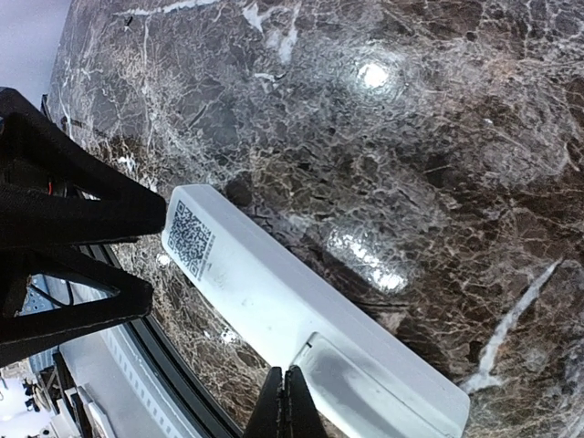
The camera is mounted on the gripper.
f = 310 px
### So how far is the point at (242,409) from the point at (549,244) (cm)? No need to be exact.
roughly 17 centimetres

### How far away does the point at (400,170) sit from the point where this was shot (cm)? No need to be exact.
It's 10 centimetres away.

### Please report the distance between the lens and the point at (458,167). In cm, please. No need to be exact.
Maybe 8 centimetres.

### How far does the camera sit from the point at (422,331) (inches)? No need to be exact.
Approximately 4 inches.

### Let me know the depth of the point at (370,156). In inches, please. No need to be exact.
Close to 4 inches.

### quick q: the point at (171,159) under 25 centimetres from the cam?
Yes

